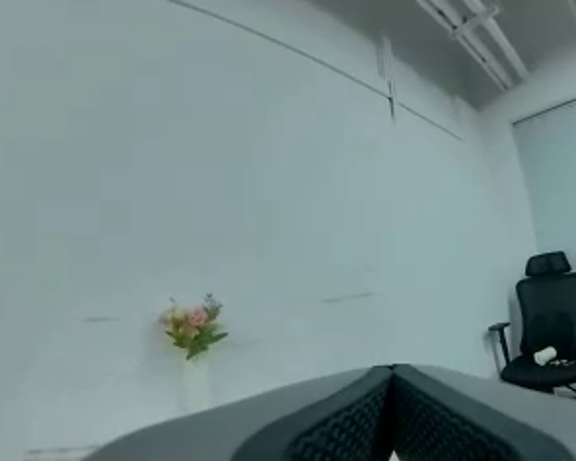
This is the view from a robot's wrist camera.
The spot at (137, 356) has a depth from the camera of 71.2 centimetres.
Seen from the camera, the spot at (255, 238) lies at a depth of 93.2 centimetres.
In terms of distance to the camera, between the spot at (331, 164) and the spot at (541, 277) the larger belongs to the spot at (541, 277).
